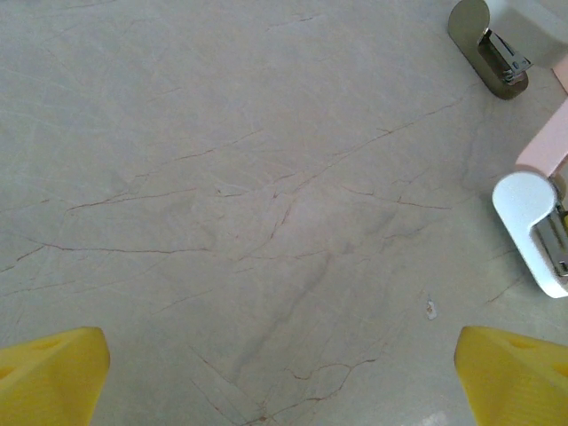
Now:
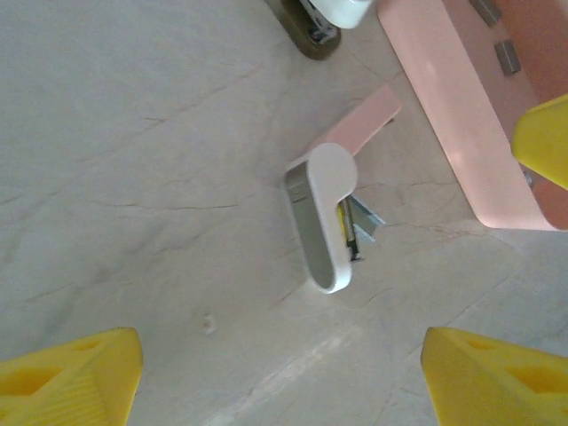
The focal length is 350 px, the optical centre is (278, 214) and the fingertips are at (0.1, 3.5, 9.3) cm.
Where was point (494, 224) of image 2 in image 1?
out of view
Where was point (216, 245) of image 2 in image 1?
[434, 239]
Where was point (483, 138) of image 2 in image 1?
out of view
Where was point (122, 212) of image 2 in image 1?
[362, 199]
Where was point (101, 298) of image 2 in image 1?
[347, 267]
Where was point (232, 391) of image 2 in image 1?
[451, 380]
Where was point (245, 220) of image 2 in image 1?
[457, 222]
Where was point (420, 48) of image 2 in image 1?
out of view
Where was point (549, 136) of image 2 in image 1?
out of view
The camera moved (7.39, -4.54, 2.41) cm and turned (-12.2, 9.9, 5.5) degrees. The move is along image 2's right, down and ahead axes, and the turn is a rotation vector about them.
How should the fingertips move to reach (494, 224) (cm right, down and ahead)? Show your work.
In image 1: out of view, so can't triangulate
Estimated depth ≈ 21.6 cm
Right of the camera ≈ 13.5 cm
Down from the camera ≈ 0.6 cm
Offset = (right, down, depth) − fingertips = (13.5, 0.6, 21.6) − (0.1, 3.5, 9.3) = (13.4, -2.9, 12.3) cm
Between the fingers? no
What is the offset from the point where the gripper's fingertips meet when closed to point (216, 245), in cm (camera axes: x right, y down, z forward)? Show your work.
In image 1: (434, 239)
Lens distortion: small
Without the rotation = (434, 239) rotated by (12.2, -9.9, -5.5) degrees = (365, 153)
Parallax in x = 365 − 216 = 149 px
Pixels from centre = 365 − 278 = 87 px
Depth = (focal length × move right − pixels from centre × move ahead) ÷ parallax = (350 × 7.39 − 87 × 2.41) ÷ 149 = (2586.5 − 209.67) ÷ 149 = 2376.83 ÷ 149 = 16.0 cm
Right of the camera = (x − centre x) × depth ÷ focal length = (216 − 278) × 16.0 ÷ 350 = -2.8 cm
Down from the camera = (y − centre y) × depth ÷ focal length = (245 − 214) × 16.0 ÷ 350 = 1.4 cm
Offset = (right, down, depth) − fingertips = (-2.8, 1.4, 16.0) − (0.1, 3.5, 9.3) = (-2.9, -2.1, 6.7) cm
Between the fingers? no
